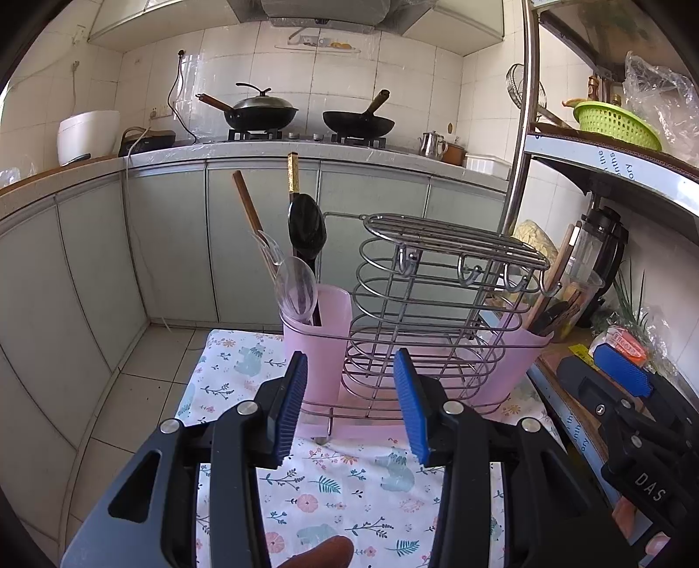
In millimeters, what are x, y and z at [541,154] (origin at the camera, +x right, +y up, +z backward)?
(362, 254, -365)

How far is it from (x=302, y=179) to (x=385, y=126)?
0.451 m

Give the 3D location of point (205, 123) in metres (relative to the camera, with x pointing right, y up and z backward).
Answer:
(-0.759, 0.865, -1.068)

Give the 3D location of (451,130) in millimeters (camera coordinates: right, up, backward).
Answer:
(500, 780, -1095)

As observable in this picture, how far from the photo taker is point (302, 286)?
18.7cm

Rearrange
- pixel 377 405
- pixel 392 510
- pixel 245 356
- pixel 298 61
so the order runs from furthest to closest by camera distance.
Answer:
1. pixel 298 61
2. pixel 245 356
3. pixel 377 405
4. pixel 392 510

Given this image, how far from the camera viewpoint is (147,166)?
2.201ft

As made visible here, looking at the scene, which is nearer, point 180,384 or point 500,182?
point 180,384

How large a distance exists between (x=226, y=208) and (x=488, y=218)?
998 mm

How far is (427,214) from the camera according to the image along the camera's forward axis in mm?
934

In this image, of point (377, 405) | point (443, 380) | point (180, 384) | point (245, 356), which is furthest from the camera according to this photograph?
point (180, 384)

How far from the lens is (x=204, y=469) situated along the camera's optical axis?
0.199m

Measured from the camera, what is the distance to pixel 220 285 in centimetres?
94.9

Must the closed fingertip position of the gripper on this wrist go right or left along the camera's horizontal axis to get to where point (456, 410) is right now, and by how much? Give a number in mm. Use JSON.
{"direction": "right", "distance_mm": 34}

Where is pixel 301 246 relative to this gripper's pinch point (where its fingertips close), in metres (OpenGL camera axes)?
(-0.039, 0.068, -0.081)

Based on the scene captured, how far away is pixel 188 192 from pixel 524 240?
3.223 feet

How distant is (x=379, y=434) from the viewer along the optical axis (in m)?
0.257

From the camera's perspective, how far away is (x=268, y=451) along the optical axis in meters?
0.063

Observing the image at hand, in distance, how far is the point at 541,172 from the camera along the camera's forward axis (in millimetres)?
733

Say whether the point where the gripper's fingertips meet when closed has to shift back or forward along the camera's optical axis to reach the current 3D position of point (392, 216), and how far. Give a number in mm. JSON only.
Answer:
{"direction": "forward", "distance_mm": 69}

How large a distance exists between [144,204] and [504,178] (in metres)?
1.385

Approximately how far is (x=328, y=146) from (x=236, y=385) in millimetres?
737

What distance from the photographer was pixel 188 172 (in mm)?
725

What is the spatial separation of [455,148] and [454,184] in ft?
1.193

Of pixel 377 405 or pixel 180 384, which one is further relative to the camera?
pixel 180 384

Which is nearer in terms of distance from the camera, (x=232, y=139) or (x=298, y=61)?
(x=232, y=139)

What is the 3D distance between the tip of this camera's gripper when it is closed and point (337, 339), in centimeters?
8.0
